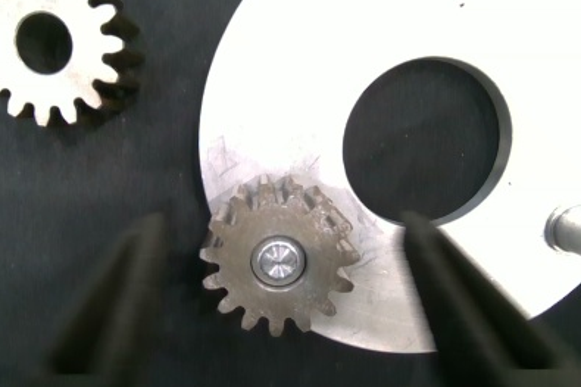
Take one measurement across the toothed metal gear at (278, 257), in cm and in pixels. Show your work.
Real size ≈ 3.9 cm
Opposite edges: (222, 209), (335, 306)
Size in pixels = √((335 - 222)² + (306 - 209)²) = 149 px
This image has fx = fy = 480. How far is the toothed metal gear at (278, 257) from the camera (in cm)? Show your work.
Depth = focal length × real size / size in pixels = 480 × 3.9 / 149 = 12.6 cm
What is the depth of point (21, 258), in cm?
16.6
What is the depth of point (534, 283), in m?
0.153
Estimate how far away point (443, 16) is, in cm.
13.3
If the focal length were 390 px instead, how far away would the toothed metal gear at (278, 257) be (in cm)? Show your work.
Depth = focal length × real size / size in pixels = 390 × 3.9 / 149 = 10.2 cm
